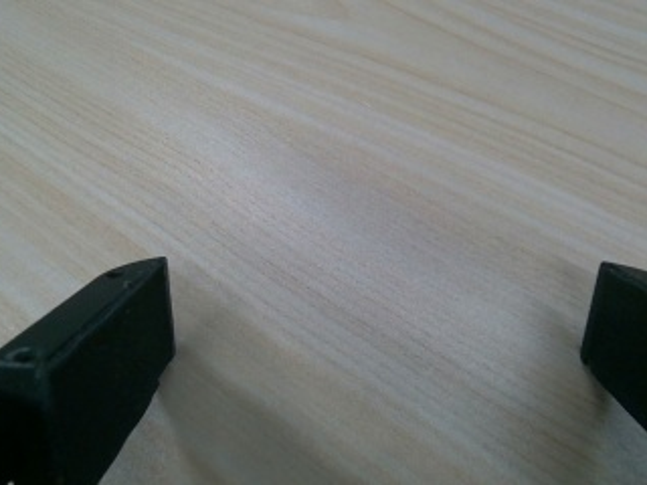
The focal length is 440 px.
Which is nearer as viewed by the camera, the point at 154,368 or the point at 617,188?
the point at 154,368

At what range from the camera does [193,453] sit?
0.305 feet

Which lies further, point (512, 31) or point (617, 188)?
point (512, 31)

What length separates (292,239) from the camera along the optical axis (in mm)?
114

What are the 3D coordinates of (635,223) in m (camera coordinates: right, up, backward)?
(0.083, 0.005, -0.114)

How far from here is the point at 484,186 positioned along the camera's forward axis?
0.120 m

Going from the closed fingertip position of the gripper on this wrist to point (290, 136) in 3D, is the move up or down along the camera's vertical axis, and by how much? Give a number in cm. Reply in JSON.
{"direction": "up", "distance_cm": 4.0}

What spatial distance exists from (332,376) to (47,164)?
0.332 ft

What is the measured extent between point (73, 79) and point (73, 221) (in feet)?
0.177

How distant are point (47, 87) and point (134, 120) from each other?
0.034 metres

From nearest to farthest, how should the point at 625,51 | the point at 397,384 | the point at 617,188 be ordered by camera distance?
the point at 397,384 → the point at 617,188 → the point at 625,51

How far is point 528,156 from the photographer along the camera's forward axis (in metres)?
0.124

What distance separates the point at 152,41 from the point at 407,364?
0.133m

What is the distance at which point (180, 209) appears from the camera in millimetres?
119

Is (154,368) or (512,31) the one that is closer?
(154,368)

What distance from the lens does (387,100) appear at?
13.5cm

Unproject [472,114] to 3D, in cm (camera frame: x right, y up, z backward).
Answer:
(4.5, 3.9, -13.2)

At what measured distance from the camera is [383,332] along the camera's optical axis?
0.103 metres

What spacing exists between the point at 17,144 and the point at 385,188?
10.9 centimetres

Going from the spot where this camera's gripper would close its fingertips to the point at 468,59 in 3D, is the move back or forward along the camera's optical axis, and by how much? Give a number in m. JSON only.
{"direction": "forward", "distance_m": 0.030}

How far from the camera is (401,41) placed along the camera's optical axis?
5.76 inches

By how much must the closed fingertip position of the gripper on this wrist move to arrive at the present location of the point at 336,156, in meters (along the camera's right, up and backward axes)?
(-0.007, 0.033, -0.014)

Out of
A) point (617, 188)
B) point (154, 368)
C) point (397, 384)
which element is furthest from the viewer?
point (617, 188)

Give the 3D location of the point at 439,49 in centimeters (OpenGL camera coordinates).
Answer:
(3.9, 6.4, -14.4)

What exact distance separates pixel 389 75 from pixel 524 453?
11.1 centimetres

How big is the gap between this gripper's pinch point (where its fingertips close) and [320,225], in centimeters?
1.8

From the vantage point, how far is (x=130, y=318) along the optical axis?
0.066 metres
